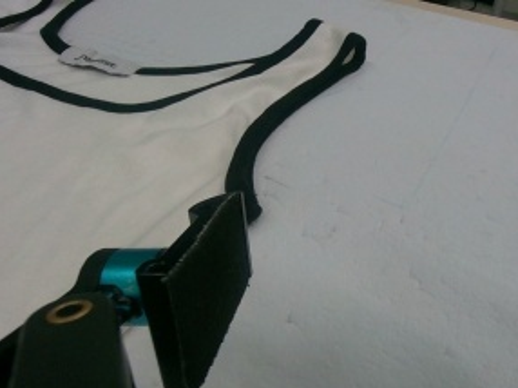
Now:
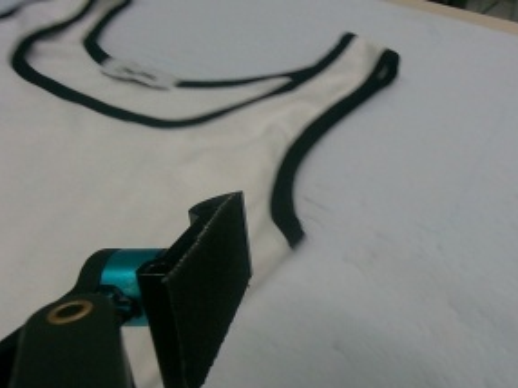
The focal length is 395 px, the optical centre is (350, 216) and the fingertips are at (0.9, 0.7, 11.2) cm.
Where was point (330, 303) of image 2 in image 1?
[287, 277]
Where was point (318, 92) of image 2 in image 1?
[282, 76]
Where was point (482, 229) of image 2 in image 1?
[447, 202]
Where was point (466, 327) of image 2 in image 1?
[428, 296]
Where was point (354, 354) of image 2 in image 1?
[309, 326]
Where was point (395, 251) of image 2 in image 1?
[357, 224]
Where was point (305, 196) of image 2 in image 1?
[265, 174]
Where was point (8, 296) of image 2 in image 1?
out of view
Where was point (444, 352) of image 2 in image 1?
[405, 321]
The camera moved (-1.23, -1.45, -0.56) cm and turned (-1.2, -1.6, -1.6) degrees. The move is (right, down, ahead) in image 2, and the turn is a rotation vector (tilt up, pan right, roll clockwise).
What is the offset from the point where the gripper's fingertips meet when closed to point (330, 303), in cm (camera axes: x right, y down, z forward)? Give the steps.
In image 1: (287, 277)
Lens distortion: small
Without the rotation = (287, 277) rotated by (1.2, 1.6, 1.6) degrees = (297, 267)
Shift in y = 267 - 303 = -36 px
Pixels from centre = 267 - 216 = 51 px
Depth = (focal length * move down - pixels from centre * move ahead) / shift = (395 * (-1.45) - 51 * (-0.56)) / (-36) = (-572.75 - (-28.56)) / (-36) = -544.19 / (-36) = 15.1 cm
Right of the camera = (x - centre x) * depth / focal length = (330 - 350) * 15.1 / 395 = -0.8 cm
Down from the camera = (y - centre y) * depth / focal length = (303 - 216) * 15.1 / 395 = 3.3 cm
From the fingertips = (right, down, depth) - fingertips = (-0.8, 3.3, 15.1) - (0.9, 0.7, 11.2) = (-1.7, 2.6, 3.9) cm
Between the fingers? no
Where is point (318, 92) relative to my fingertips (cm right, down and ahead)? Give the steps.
In image 1: (282, 76)
Lens distortion: small
Without the rotation = (282, 76) rotated by (1.2, 1.6, 1.6) degrees = (297, 66)
Shift in y = 66 - 92 = -26 px
Pixels from centre = 66 - 216 = -150 px
Depth = (focal length * move down - pixels from centre * move ahead) / shift = (395 * (-1.45) - (-150) * (-0.56)) / (-26) = (-572.75 - 84) / (-26) = -656.75 / (-26) = 25.3 cm
Right of the camera = (x - centre x) * depth / focal length = (318 - 350) * 25.3 / 395 = -2.0 cm
Down from the camera = (y - centre y) * depth / focal length = (92 - 216) * 25.3 / 395 = -7.9 cm
From the fingertips = (right, down, depth) - fingertips = (-2.0, -7.9, 25.3) - (0.9, 0.7, 11.2) = (-2.9, -8.6, 14.1) cm
Between the fingers? no
